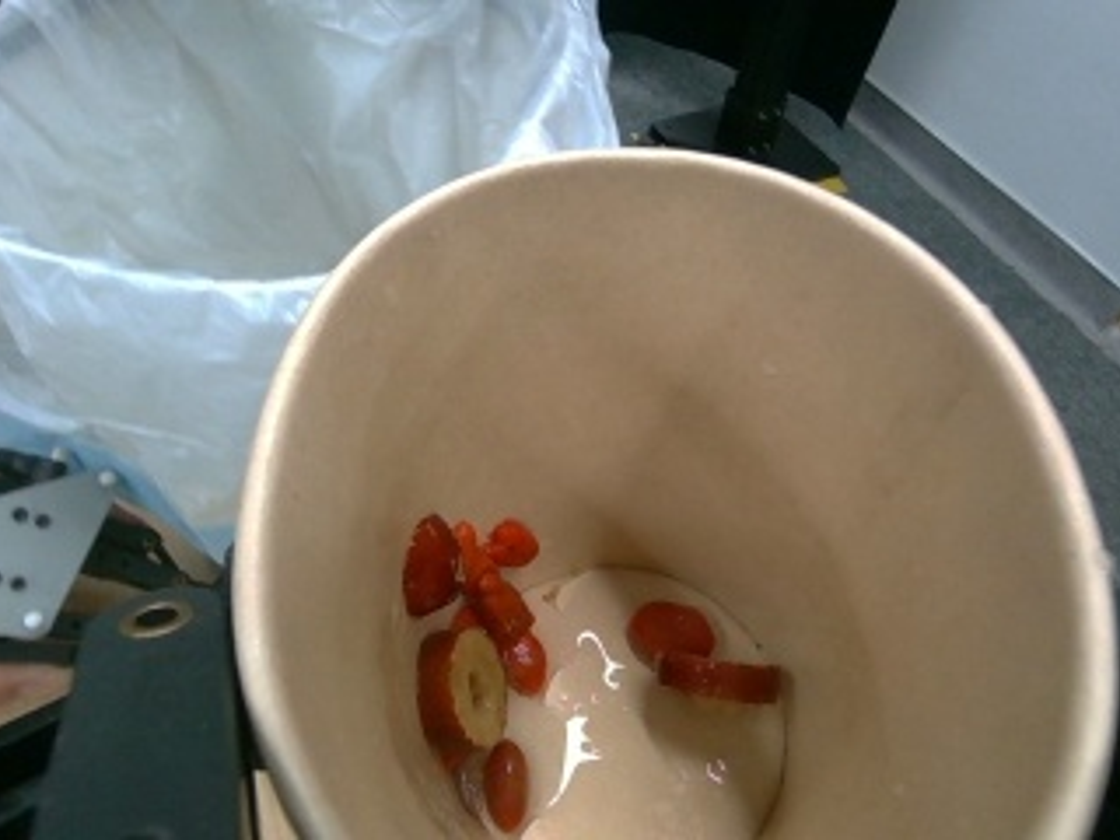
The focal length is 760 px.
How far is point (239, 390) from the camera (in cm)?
19.3
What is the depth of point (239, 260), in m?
0.386
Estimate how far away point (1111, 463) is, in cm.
120.6
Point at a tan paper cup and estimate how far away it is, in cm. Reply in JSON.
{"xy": [631, 351], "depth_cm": 12.5}
